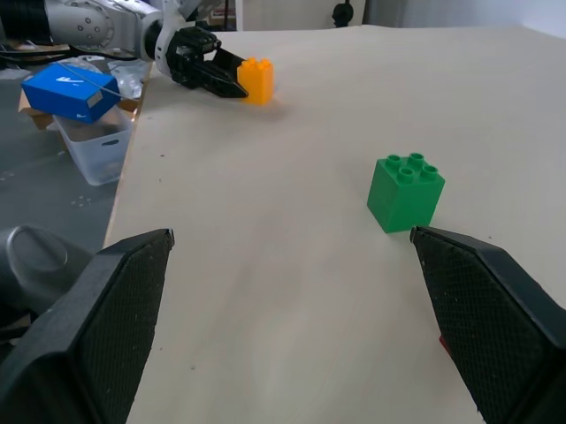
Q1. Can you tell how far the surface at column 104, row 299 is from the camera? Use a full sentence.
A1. Looking through the camera, the surface at column 104, row 299 is about 6.3 centimeters away.

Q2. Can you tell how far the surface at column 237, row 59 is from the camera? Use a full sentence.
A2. Looking through the camera, the surface at column 237, row 59 is about 39.2 centimeters away.

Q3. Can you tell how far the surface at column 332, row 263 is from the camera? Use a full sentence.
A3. Looking through the camera, the surface at column 332, row 263 is about 19.5 centimeters away.

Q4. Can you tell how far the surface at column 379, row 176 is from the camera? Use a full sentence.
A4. Looking through the camera, the surface at column 379, row 176 is about 22.0 centimeters away.

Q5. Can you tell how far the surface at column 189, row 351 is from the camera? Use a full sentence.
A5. Looking through the camera, the surface at column 189, row 351 is about 15.3 centimeters away.

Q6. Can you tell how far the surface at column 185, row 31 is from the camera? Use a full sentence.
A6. Looking through the camera, the surface at column 185, row 31 is about 37.4 centimeters away.

